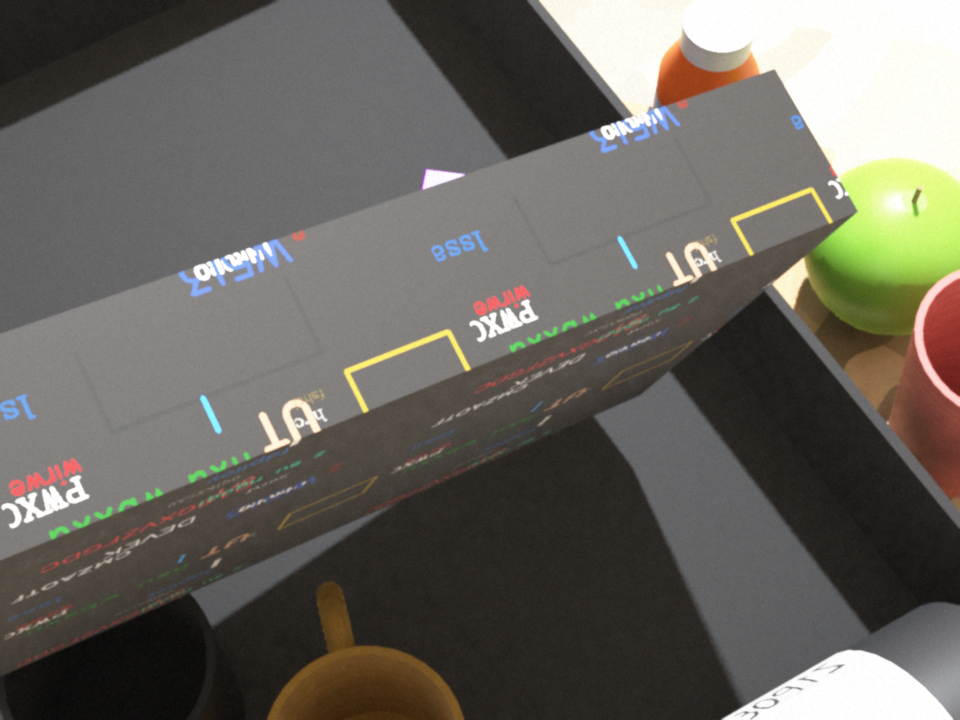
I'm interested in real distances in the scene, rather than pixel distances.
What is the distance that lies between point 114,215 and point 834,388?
1.107 feet

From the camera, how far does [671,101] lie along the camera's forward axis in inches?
26.14

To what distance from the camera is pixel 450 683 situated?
0.62m

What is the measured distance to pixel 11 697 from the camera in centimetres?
54.7

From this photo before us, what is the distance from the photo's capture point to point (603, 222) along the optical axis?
46.1 cm

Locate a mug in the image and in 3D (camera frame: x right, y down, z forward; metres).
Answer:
[361,678], at (-0.043, 0.116, 0.570)

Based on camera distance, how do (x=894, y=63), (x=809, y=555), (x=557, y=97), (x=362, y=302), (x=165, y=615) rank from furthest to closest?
(x=894, y=63), (x=557, y=97), (x=809, y=555), (x=165, y=615), (x=362, y=302)

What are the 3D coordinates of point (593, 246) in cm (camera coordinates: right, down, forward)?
(3.3, -3.3, 45.7)

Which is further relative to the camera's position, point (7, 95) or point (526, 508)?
point (7, 95)

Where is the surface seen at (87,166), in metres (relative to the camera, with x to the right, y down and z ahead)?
(-0.185, -0.091, 0.736)

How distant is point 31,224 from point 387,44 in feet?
0.63

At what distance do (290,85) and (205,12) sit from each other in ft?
0.21

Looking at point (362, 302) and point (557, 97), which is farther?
point (557, 97)

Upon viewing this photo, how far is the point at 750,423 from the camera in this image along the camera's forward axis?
0.67 m

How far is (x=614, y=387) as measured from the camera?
1.935 feet

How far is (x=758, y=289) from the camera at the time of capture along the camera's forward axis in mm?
539

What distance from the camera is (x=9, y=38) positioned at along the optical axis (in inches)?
29.02

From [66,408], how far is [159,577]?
0.12 meters
